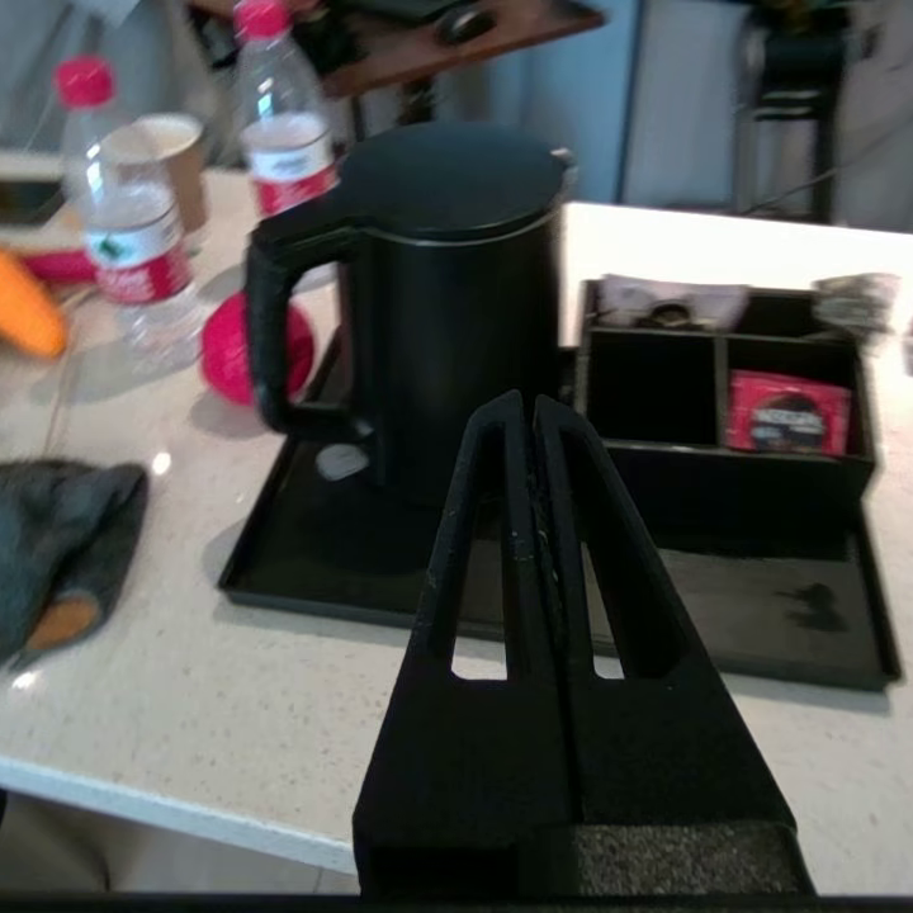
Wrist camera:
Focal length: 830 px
Could you tell me the width of the matte black kettle? Roughly is fine. 161 mm
